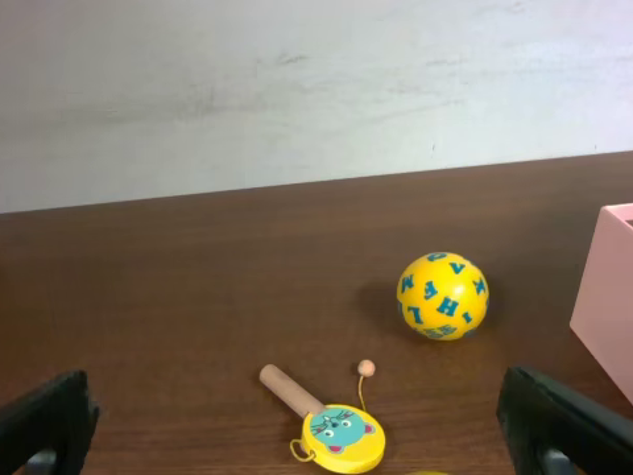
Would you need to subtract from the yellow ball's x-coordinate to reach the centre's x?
yes
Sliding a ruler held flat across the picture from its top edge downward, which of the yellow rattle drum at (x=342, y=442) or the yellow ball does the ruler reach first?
the yellow ball
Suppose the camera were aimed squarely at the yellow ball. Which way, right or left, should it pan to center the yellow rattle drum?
left
